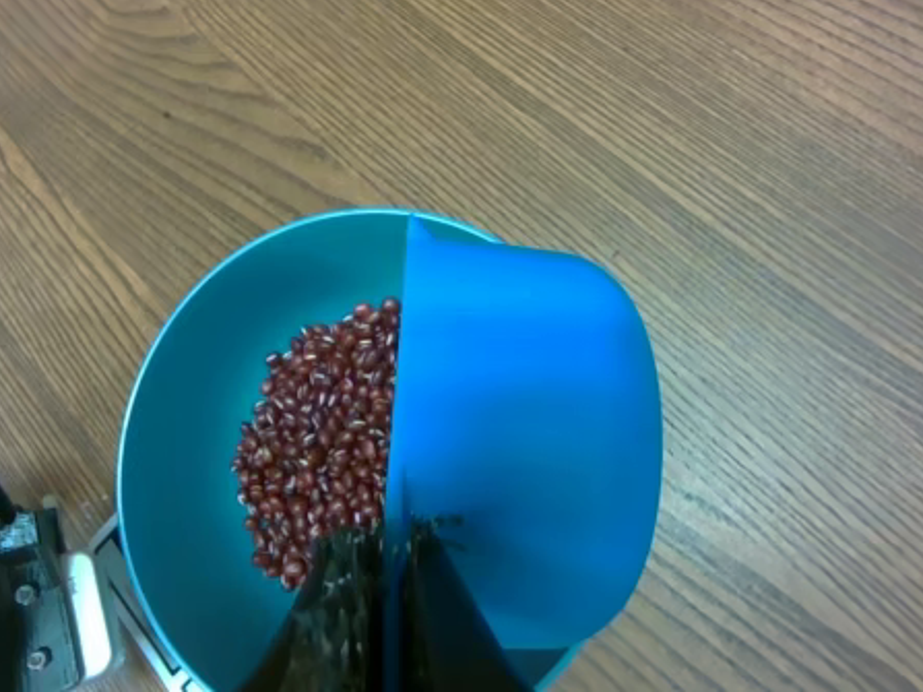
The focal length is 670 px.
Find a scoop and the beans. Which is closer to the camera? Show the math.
Scoop: at (521, 434), depth ≈ 10.0 cm
Beans: at (325, 445), depth ≈ 25.7 cm
Compare the depths: 10.0 < 25.7
Closer: scoop
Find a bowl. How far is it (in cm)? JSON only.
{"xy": [193, 370], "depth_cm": 25.1}
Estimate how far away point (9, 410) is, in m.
0.35
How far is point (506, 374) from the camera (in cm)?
10.2
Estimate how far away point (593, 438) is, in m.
0.10
